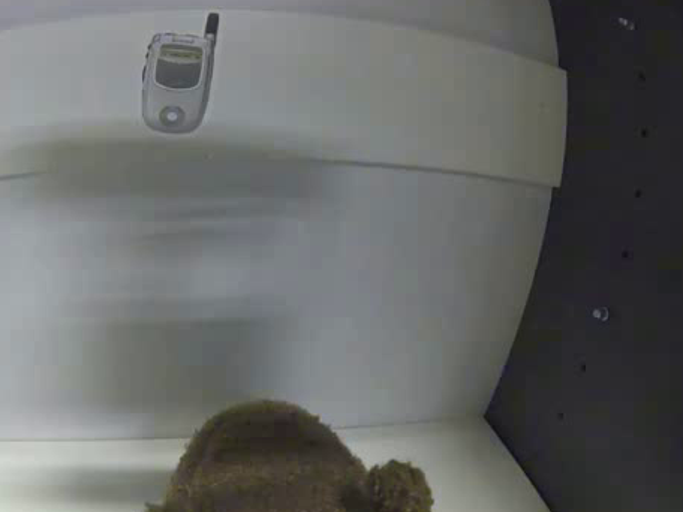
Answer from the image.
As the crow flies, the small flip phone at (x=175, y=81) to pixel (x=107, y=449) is 21.0 centimetres.
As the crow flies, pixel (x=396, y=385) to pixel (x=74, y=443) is 18.2 centimetres.
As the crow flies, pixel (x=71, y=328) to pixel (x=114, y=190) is 7.7 centimetres.
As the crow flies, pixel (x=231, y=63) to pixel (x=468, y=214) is 12.7 centimetres.
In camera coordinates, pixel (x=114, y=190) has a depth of 18.1 centimetres.
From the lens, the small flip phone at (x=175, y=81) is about 17.3 centimetres away.
